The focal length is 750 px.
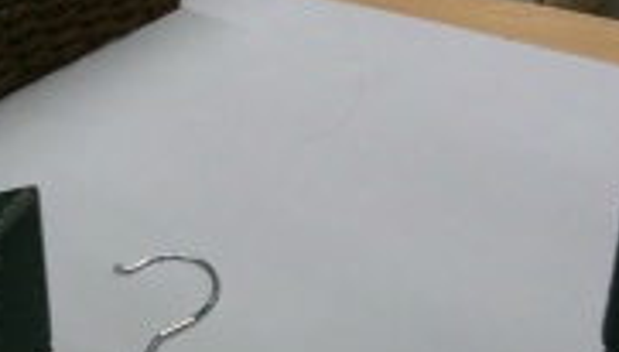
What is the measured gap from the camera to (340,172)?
0.380 m

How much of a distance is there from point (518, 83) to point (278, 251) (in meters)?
0.187

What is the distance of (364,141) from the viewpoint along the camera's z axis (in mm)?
400

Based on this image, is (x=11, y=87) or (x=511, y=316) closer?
(x=511, y=316)

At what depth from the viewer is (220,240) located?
0.346 metres

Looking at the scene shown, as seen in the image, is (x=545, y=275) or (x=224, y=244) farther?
(x=224, y=244)

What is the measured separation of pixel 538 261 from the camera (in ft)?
1.052

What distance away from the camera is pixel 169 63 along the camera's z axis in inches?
19.18

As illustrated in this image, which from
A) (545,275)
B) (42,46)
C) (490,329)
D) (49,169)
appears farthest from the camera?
(42,46)

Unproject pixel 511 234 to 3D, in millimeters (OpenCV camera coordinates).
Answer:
(89, 26, 336)

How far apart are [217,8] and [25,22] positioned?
0.483 feet

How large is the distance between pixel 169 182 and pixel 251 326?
0.111m

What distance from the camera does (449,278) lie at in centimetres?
31.7

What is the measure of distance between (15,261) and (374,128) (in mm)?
332

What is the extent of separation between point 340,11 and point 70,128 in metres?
0.209

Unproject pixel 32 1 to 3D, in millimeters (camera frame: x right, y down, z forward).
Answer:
(-173, -109, 454)

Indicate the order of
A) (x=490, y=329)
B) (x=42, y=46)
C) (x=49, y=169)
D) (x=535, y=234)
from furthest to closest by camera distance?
(x=42, y=46) → (x=49, y=169) → (x=535, y=234) → (x=490, y=329)

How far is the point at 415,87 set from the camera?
44.0 cm

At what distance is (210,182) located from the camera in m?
0.381

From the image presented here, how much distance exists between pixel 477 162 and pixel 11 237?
31.6 cm

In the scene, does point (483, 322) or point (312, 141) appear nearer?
point (483, 322)

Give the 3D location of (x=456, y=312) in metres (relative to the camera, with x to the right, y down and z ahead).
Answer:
(0.058, 0.055, 0.301)

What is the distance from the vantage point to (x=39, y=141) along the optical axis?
42.4 centimetres
